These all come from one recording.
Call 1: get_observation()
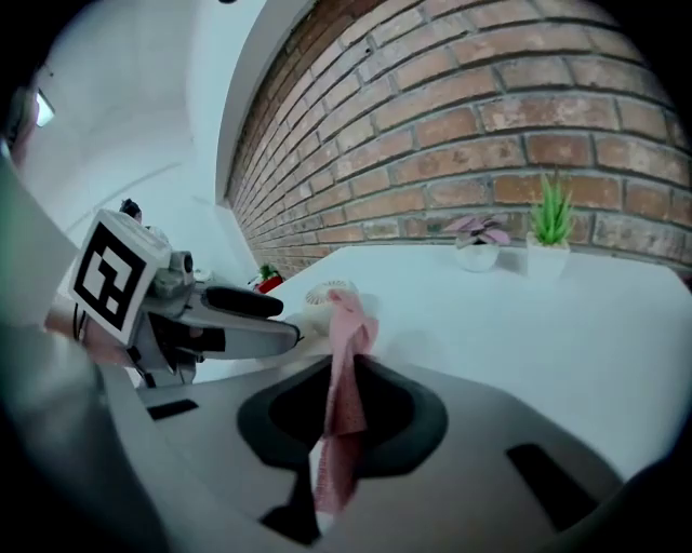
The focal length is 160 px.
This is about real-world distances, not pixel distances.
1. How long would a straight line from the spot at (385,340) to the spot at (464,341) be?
approx 7.5 centimeters
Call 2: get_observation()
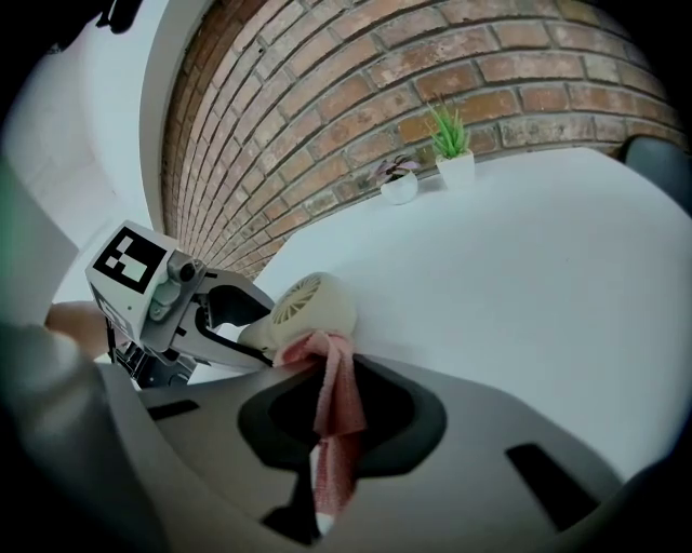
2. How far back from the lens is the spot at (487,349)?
Roughly 7.1 centimeters from the viewpoint.
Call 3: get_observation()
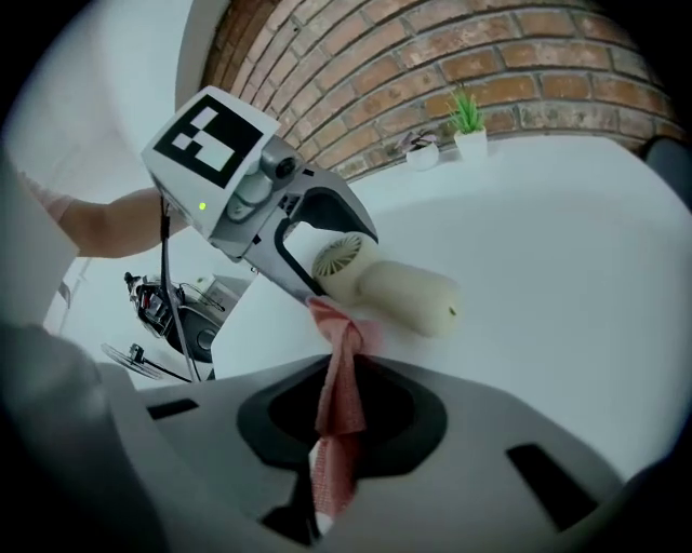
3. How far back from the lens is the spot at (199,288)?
148.6 centimeters from the camera.
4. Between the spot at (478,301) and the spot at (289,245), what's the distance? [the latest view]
Around 39.9 centimeters, point to point.
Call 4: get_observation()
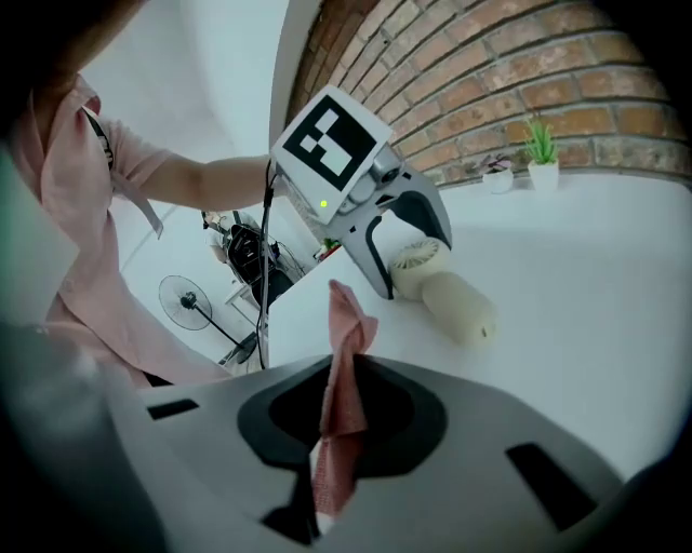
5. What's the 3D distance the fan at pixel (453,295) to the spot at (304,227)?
Around 225.6 centimeters, point to point.
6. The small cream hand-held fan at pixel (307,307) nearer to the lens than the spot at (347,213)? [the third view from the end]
yes
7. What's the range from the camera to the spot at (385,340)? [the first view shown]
15.7 centimeters, roughly.
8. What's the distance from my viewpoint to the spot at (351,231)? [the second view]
28.2 centimeters or so.
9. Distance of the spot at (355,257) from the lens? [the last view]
Looks like 16.3 centimeters.
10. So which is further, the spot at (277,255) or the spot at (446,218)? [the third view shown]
Looks like the spot at (446,218).
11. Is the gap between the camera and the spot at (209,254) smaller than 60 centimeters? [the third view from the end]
no
